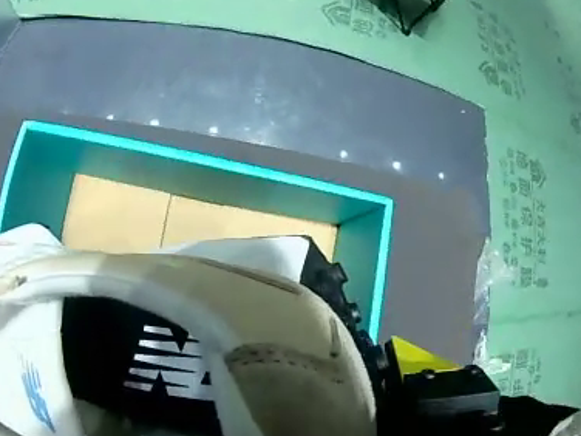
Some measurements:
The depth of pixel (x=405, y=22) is 1.46 m.
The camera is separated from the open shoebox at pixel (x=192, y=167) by 0.27 m.
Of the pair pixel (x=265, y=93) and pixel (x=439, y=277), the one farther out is pixel (x=265, y=93).
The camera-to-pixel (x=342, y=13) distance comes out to 1.41 m.
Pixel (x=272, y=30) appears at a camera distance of 1.33 m.
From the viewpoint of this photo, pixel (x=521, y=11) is 1.75 m away.
